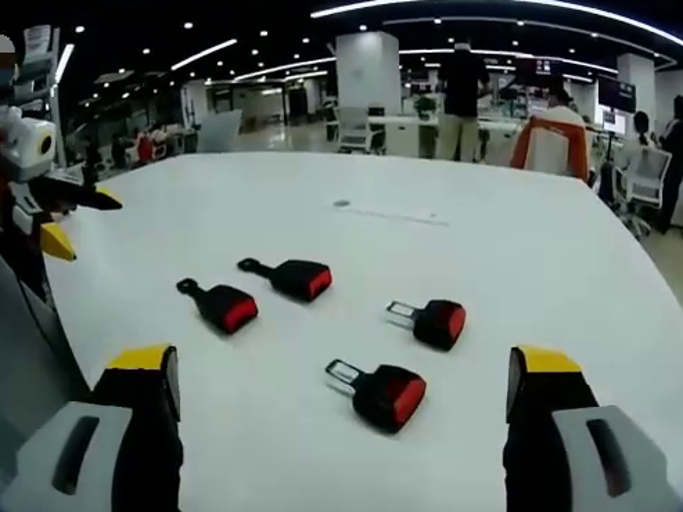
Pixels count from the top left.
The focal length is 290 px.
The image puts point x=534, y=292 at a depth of 343 millimetres.
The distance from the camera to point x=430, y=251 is 473 millimetres.
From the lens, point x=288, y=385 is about 257 millimetres away.
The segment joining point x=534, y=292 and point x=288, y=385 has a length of 334 millimetres.
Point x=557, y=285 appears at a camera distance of 348 millimetres.
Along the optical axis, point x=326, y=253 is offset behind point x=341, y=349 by 189 millimetres.
